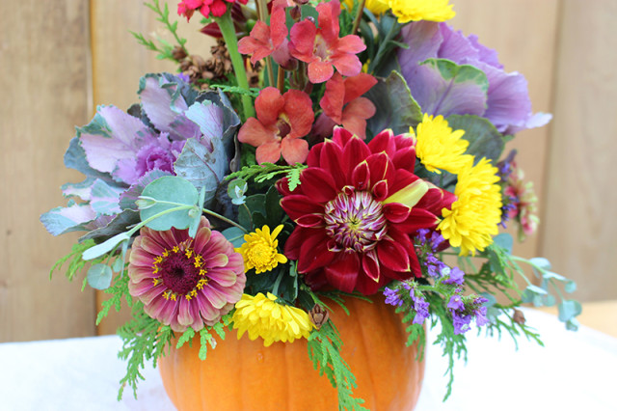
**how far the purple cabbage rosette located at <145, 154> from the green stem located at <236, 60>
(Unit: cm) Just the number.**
8.2

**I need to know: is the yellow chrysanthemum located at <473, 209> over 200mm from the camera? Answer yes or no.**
yes

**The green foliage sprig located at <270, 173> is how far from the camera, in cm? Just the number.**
37.4

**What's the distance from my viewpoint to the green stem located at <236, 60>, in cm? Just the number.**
39.0

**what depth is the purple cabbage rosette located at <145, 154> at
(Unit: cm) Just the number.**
38.4

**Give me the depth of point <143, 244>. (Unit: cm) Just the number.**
35.0

